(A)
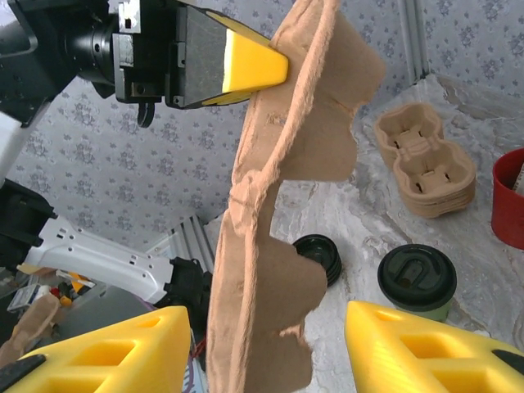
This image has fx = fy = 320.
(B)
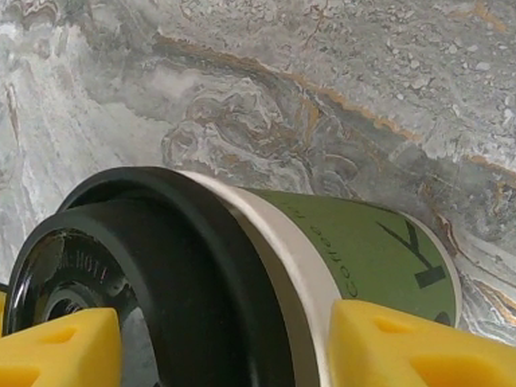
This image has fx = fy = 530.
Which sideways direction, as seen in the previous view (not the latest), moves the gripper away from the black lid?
left
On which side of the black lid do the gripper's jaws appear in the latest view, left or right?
right
